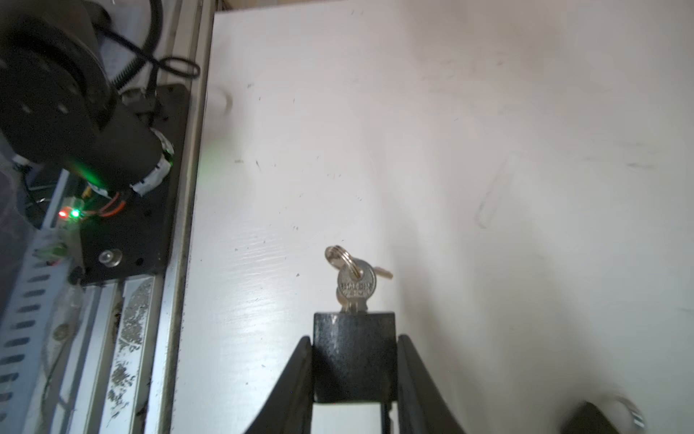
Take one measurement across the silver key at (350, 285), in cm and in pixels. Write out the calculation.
Actual span ≈ 1.6 cm
Edge pixels: (337, 285), (376, 285)
Span in pixels = 376 - 337 = 39 px
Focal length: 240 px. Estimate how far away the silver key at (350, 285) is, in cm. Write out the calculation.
Distance from the camera = focal length · actual span / span in pixels = 240 · 1.6 / 39 = 9.8 cm
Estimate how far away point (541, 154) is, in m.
0.250
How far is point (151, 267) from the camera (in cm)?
19.3
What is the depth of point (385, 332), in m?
0.092
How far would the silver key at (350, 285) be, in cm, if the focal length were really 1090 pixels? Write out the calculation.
Distance from the camera = focal length · actual span / span in pixels = 1090 · 1.6 / 39 = 44.7 cm
